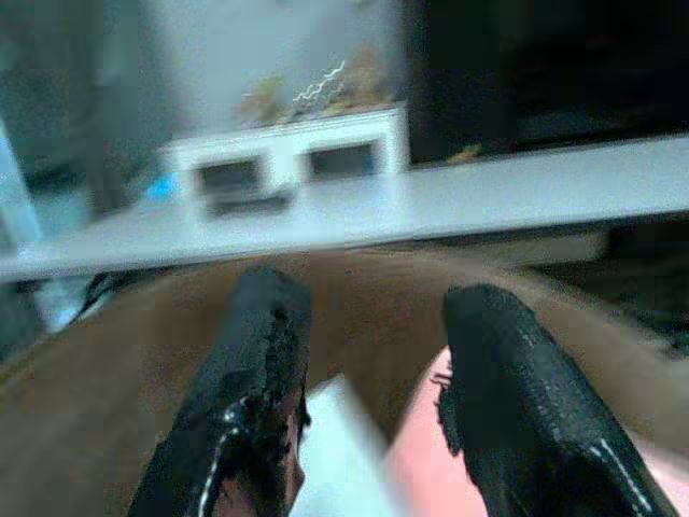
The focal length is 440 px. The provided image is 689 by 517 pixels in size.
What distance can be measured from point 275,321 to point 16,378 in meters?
0.581

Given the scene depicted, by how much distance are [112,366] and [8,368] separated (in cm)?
11.3

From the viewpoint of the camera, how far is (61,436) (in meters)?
0.494

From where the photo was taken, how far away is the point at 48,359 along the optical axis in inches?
20.53

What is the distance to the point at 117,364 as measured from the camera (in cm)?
53.1

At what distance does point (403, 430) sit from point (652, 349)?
23.9 cm

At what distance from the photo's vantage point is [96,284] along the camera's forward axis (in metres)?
0.809

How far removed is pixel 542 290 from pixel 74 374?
0.545 m

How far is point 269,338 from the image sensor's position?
70mm

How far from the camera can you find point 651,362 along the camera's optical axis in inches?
14.57

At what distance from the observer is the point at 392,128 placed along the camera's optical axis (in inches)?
49.88

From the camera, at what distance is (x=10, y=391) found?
49.3cm

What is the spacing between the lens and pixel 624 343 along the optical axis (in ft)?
1.280

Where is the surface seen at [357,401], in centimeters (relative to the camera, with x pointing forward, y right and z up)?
(45.8, 1.2, -15.2)

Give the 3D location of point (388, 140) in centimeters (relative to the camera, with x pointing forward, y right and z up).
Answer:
(126.6, 12.1, 33.4)

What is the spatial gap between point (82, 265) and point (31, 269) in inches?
4.29

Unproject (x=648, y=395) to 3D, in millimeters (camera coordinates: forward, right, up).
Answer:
(342, 236, -109)
